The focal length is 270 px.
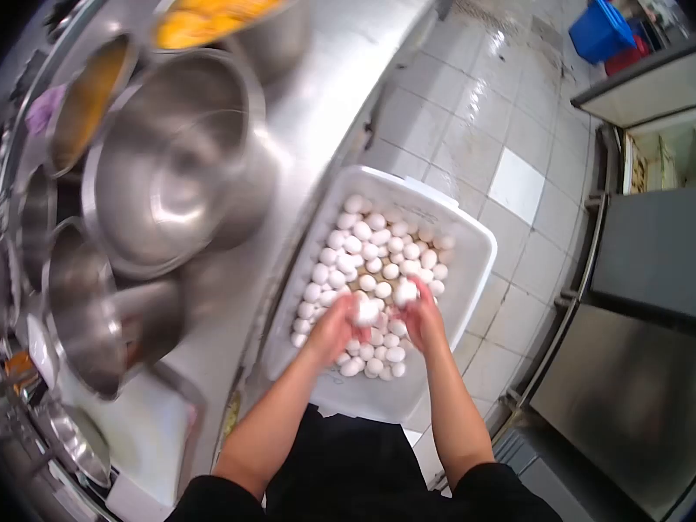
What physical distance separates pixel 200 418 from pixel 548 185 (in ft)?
5.545

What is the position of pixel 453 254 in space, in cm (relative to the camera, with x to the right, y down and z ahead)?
(27.3, -1.6, 65.4)

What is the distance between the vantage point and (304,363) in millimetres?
369

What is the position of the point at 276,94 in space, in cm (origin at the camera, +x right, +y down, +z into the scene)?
(-8.8, -19.9, 26.7)

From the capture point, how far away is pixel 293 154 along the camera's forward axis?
0.269m

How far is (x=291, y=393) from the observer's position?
0.342 m

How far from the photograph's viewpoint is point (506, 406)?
122.0 centimetres

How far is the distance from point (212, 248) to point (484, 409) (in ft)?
5.339

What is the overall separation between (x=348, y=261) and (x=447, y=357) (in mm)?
342

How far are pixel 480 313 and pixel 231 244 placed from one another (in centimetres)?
123.2

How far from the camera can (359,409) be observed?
0.547 m

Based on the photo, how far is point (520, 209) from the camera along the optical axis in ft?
3.679

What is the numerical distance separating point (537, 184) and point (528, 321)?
75.1 centimetres

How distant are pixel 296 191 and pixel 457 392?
40.7 cm

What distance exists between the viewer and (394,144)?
43.04 inches

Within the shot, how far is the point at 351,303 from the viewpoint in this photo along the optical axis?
0.447 m

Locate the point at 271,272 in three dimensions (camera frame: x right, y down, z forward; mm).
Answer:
(-82, 12, 278)

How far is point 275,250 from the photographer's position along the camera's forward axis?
27.2 cm
